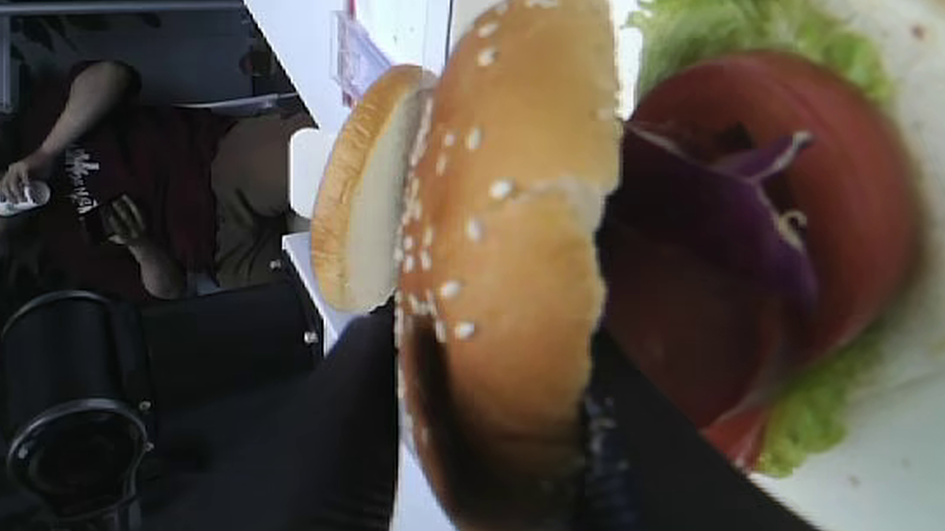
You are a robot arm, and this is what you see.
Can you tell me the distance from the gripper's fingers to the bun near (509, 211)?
about 1.5 inches
